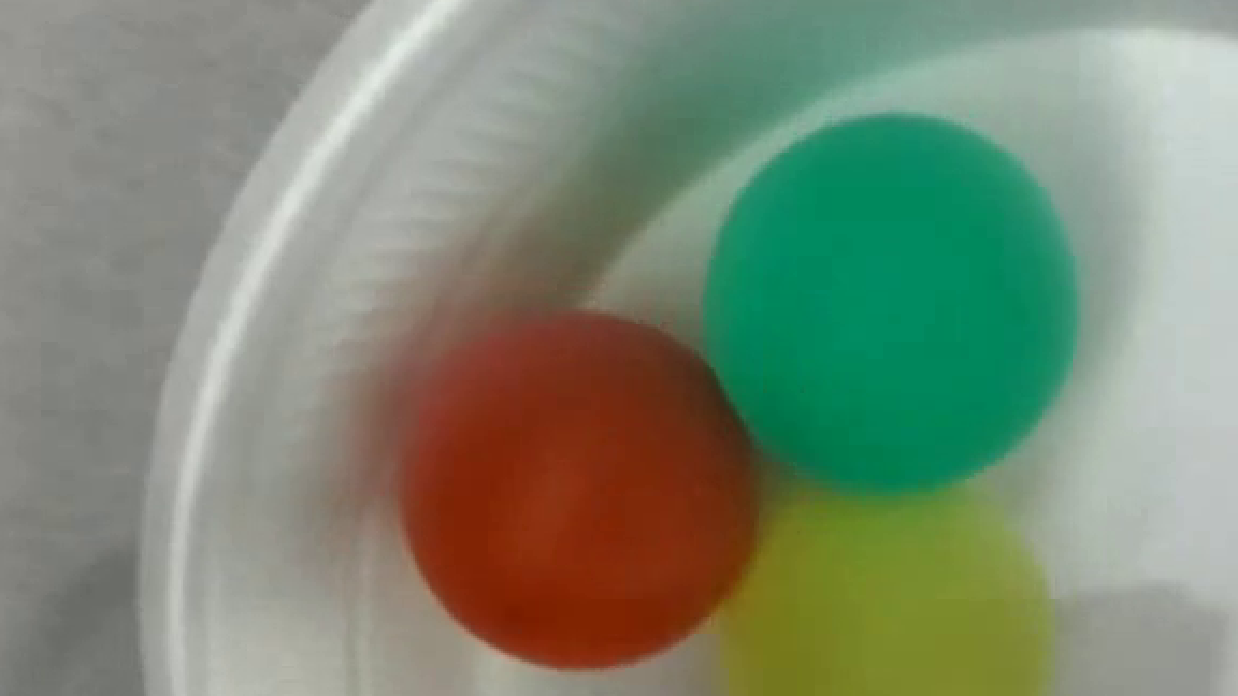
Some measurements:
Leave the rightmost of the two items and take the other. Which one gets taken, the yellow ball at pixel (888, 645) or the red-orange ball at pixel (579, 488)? The red-orange ball
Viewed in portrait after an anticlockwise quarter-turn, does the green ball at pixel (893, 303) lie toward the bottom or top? Top
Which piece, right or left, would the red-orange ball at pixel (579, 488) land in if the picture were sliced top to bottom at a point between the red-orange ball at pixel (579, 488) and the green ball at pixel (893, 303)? Left
